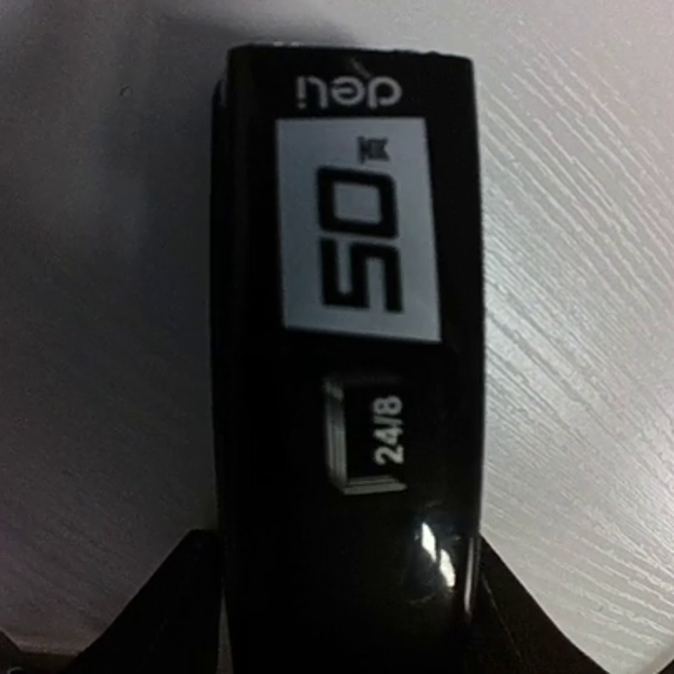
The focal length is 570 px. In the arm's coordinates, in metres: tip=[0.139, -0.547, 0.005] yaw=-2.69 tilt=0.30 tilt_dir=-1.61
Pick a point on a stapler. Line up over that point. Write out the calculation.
Stapler: pixel (346, 308)
Spot straight below the gripper: (342, 551)
Gap right in the picture: about -0.003 m
Gap up in the picture: about 0.051 m
Picture right, in the arm's axes = (cos(yaw), sin(yaw)) = (cos(-2.69), sin(-2.69)) = (-0.900, -0.436)
Picture up, in the arm's axes = (-sin(yaw), cos(yaw)) = (0.436, -0.900)
Move = gap right * picture right + gap up * picture up = -0.003 * (-0.900, -0.436) + 0.051 * (0.436, -0.900) = (0.025, -0.045) m
Target = tip + move = (0.139, -0.547) + (0.025, -0.045) = (0.164, -0.592) m
Length of the move = sqrt(0.025^2 + (-0.045)^2) = 0.051 m
Lined up to begin with (within 0.02 m)? 0.051 >= 0.02, so no
